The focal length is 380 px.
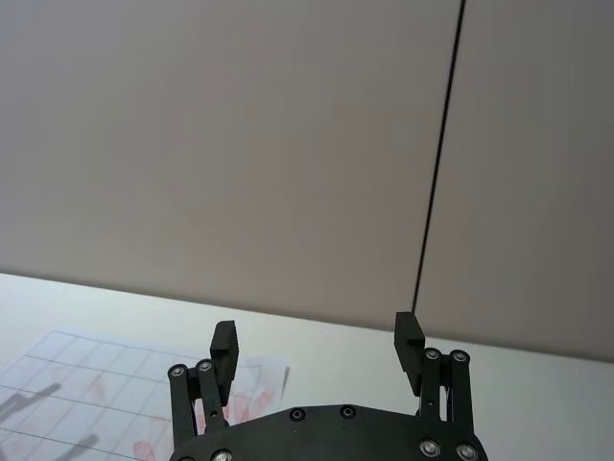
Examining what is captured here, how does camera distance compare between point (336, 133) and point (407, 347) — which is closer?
point (407, 347)

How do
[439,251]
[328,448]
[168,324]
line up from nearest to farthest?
1. [328,448]
2. [439,251]
3. [168,324]

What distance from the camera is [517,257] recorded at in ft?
1.239

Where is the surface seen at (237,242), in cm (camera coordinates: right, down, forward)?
(-8.1, 1.4, 45.0)

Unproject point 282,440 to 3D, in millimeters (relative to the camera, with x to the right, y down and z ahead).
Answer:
(-7, 58, 105)

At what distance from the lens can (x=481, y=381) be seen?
384 mm

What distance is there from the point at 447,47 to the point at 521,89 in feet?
0.239

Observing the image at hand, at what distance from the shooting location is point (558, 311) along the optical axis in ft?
1.279

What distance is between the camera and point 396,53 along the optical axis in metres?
0.332

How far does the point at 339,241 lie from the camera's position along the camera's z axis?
41.8cm

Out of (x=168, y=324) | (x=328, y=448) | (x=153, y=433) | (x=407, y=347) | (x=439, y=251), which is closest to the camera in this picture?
(x=328, y=448)

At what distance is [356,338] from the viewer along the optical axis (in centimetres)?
43.8

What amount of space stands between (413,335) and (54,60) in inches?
18.48

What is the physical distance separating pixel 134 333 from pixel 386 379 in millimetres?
284

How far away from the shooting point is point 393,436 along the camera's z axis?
0.103 m

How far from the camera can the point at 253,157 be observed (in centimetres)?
40.2

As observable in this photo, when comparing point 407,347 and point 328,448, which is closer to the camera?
point 328,448

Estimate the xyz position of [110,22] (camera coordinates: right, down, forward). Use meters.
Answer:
(-0.199, -0.212, 0.380)

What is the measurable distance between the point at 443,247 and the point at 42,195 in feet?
1.650

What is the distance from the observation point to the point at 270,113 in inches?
14.95

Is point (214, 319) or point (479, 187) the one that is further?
point (214, 319)

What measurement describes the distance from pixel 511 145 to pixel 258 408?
1.108ft

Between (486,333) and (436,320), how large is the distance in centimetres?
5.7
